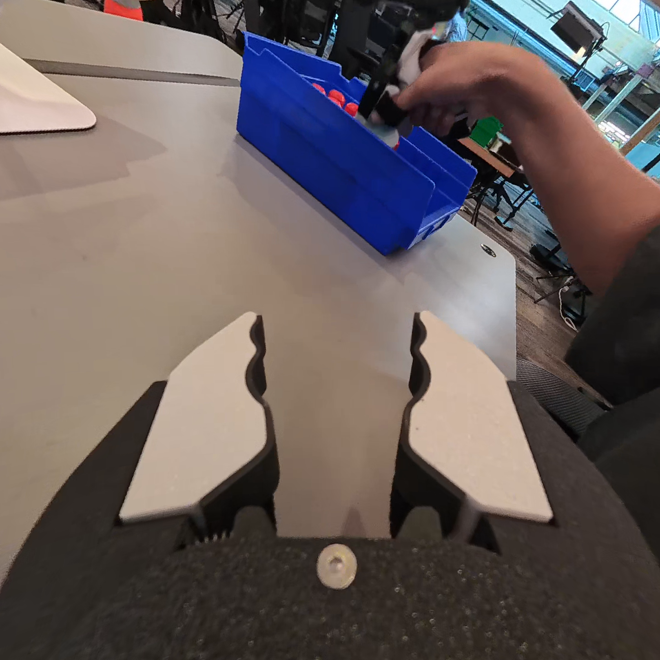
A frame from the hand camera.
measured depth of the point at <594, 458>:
27.2 centimeters
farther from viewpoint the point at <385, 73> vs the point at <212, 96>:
The point at <212, 96>
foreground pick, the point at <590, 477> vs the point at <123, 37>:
The point at <590, 477>
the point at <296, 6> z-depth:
281.0 centimeters
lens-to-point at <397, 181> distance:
35.4 centimeters
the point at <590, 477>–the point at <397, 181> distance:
34.7 centimeters
